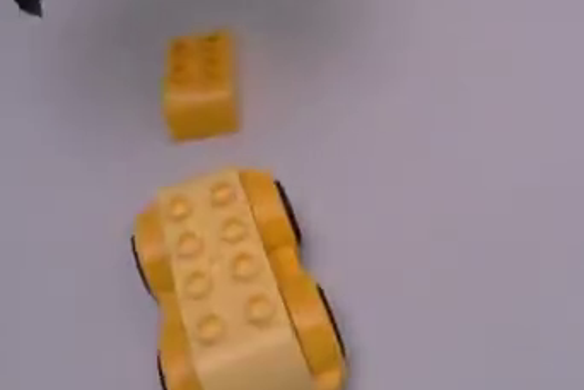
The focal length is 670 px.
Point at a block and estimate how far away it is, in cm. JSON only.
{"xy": [200, 74], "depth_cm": 30.9}
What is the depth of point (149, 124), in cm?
32.2
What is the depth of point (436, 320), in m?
0.24
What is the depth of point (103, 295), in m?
0.27
